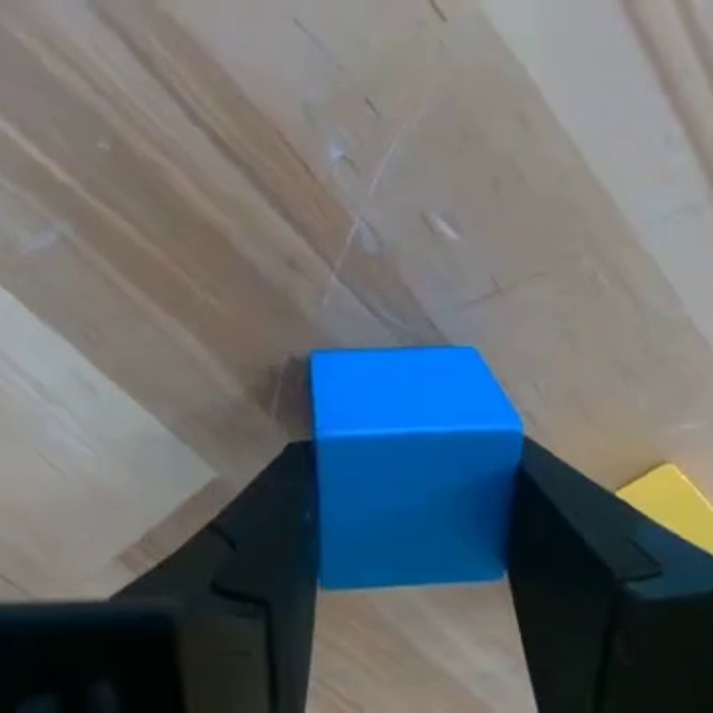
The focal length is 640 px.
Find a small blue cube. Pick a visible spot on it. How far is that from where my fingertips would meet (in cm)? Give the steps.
Where the fingertips would meet: at (405, 466), depth ~ 10.9 cm
Small blue cube: at (416, 418), depth ~ 9.6 cm
Ahead = object depth - fingertip depth = 9.6 - 10.9 = -1.3 cm
Right of the fingertips ~ 0.0 cm
Down from the fingertips ~ -0.9 cm
Total distance = sqrt(ahead**2 + right**2 + down**2) = sqrt((-1.3)**2 + 0.0**2 + (-0.9)**2) = 1.6 cm
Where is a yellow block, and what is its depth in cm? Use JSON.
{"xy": [662, 494], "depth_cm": 13.1}
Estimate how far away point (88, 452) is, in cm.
12.8
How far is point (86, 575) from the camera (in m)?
0.14
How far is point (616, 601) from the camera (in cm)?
6.1
